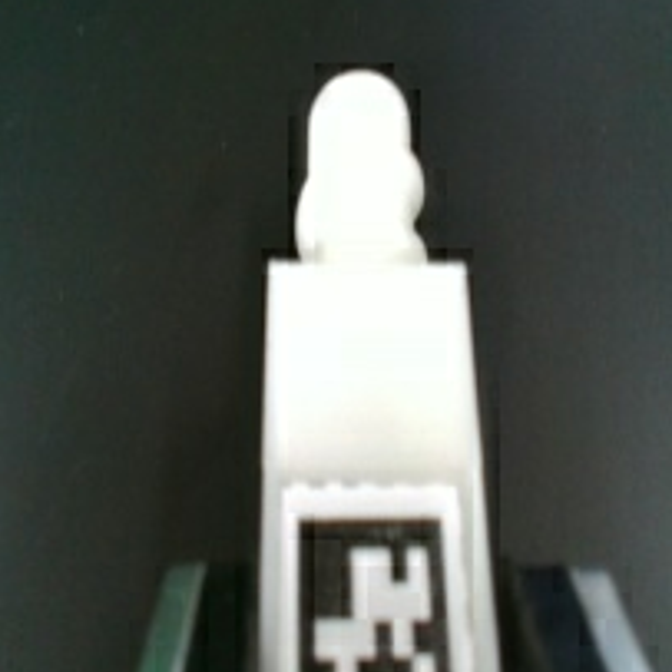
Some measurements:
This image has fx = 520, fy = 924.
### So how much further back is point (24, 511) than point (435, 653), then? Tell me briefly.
I'd say 3.4cm.

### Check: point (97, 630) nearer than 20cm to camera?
Yes

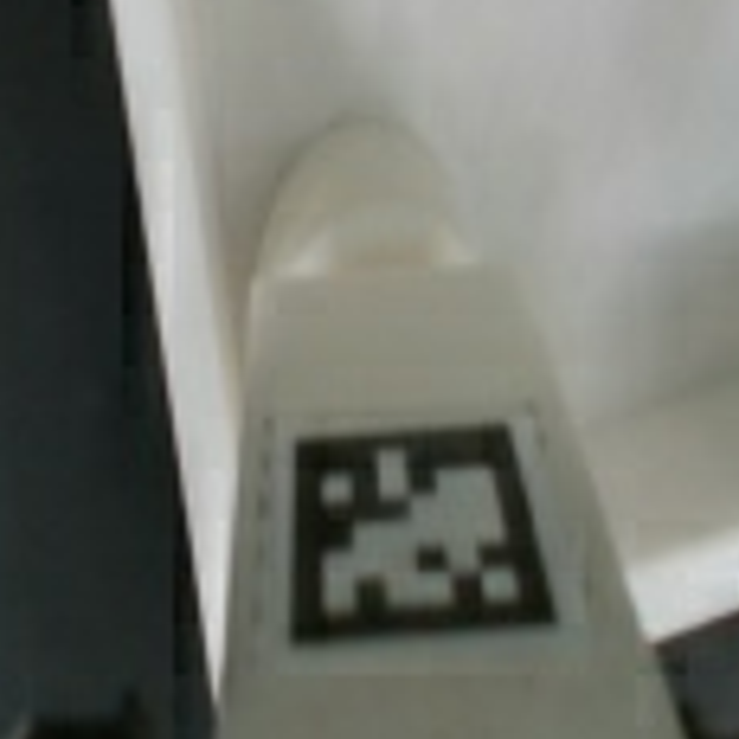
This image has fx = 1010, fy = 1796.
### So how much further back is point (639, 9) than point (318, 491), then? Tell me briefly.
I'd say 5.8cm.

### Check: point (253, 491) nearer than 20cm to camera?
Yes

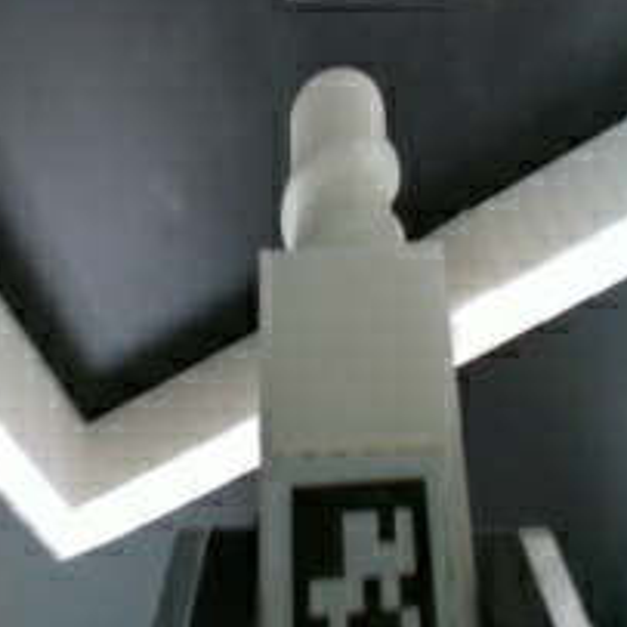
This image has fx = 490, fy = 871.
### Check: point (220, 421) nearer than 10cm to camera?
No

